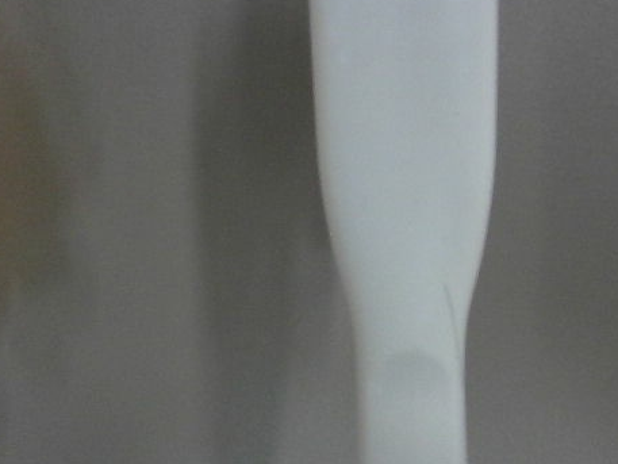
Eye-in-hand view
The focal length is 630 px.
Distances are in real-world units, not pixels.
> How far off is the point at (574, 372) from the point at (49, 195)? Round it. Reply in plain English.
The distance separating the point at (49, 195) and the point at (574, 372) is roughly 9 inches.
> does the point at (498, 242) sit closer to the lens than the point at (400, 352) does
No
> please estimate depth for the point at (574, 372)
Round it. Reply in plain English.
The picture puts the point at (574, 372) at a depth of 11 inches.
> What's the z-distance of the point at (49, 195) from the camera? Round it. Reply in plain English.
From where the picture was taken, the point at (49, 195) is about 10 inches away.
